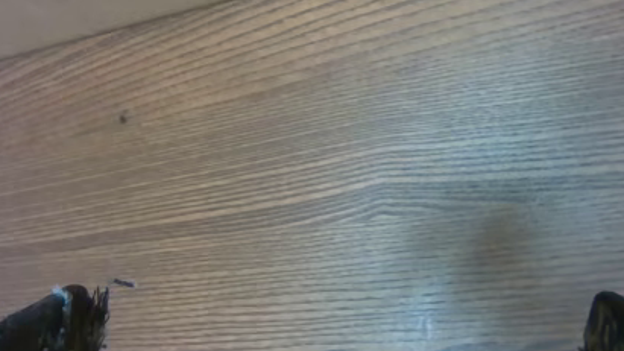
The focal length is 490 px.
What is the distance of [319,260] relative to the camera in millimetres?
334

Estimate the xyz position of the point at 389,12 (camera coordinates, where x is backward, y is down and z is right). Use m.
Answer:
(-0.327, -0.111, 0.053)

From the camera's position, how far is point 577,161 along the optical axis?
280 millimetres

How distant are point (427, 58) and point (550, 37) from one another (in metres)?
0.077

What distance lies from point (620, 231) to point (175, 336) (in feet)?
0.986

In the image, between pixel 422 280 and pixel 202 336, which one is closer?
pixel 422 280

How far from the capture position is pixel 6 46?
42.6 cm

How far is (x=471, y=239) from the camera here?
0.300 m

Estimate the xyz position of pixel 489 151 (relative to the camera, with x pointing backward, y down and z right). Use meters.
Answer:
(-0.299, -0.015, 0.111)

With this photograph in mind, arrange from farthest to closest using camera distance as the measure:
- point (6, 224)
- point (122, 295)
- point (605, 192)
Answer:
point (6, 224)
point (122, 295)
point (605, 192)

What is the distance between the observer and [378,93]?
326 mm

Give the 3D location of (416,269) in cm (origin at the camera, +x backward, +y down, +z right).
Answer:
(-31.1, 5.9, 6.6)

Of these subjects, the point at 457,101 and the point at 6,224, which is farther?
the point at 6,224

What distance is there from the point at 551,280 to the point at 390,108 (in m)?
0.143

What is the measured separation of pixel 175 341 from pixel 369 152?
193mm

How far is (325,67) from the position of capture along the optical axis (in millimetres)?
341

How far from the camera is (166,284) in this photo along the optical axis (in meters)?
0.374

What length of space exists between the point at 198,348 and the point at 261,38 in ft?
0.738

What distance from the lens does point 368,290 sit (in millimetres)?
321

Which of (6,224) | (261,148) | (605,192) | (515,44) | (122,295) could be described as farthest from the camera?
(6,224)

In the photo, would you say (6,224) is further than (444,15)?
Yes

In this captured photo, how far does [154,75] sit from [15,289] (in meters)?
0.208

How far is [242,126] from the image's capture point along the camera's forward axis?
36.1cm
